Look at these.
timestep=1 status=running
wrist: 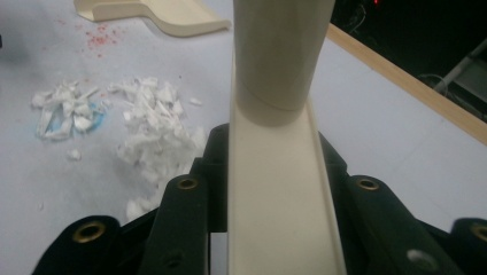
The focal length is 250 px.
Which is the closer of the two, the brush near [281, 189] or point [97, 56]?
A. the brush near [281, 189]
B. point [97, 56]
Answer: A
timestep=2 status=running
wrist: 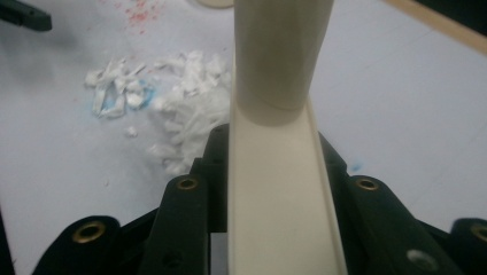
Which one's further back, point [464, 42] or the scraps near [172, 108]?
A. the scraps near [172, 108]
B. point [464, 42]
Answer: B
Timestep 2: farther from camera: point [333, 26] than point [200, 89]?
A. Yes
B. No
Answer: A
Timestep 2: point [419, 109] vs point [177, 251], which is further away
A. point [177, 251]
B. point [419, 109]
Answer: B
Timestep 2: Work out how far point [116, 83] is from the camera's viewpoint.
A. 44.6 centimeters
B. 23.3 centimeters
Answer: B
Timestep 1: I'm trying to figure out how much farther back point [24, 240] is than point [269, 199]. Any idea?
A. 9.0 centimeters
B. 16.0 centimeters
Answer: A
